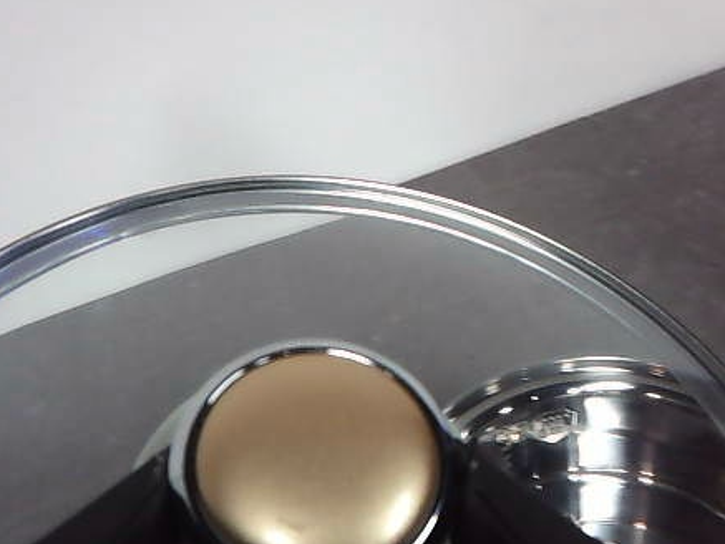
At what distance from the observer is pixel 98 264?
81.9 centimetres

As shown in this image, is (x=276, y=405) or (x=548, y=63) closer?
(x=276, y=405)

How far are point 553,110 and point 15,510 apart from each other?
71.0cm

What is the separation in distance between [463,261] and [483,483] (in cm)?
66.8

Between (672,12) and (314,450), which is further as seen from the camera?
(672,12)

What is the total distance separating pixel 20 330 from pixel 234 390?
80.1 centimetres

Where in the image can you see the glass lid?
(22,365)

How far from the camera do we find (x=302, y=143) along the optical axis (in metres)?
0.813

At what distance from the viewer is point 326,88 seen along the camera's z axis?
2.578 ft

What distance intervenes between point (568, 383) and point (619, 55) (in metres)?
0.582

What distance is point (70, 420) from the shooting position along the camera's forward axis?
695mm

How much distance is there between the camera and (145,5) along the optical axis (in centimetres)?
67.9

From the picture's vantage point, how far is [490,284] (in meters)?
0.736

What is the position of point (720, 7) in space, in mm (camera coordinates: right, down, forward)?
(403, -298, 900)

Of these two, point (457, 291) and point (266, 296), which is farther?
point (266, 296)

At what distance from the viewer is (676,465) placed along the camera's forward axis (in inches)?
16.66

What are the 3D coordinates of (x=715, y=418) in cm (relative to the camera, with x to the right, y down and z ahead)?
(7.8, 3.3, 17.2)

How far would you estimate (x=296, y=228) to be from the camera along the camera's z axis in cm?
87.7
